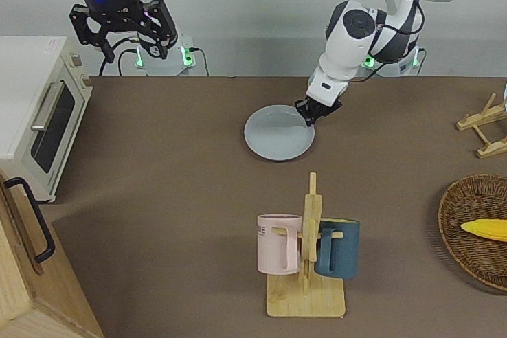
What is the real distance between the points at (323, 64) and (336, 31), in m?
0.09
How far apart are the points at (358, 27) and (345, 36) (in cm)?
3.1
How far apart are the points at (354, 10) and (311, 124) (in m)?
0.35
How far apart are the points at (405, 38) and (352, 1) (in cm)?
14.3
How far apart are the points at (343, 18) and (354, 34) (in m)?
0.04
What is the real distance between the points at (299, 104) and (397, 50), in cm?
26.5
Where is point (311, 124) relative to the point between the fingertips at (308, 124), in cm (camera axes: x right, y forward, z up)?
0.7, -1.1, -0.3
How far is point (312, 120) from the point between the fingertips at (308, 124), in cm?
2.5
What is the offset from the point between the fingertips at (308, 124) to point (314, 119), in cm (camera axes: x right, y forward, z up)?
1.3, -3.1, 0.9
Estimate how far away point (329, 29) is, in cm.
92.2
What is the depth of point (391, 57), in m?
0.94
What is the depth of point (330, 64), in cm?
91.0
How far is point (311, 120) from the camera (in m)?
1.11
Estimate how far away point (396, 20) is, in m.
0.92
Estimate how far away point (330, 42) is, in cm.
87.9
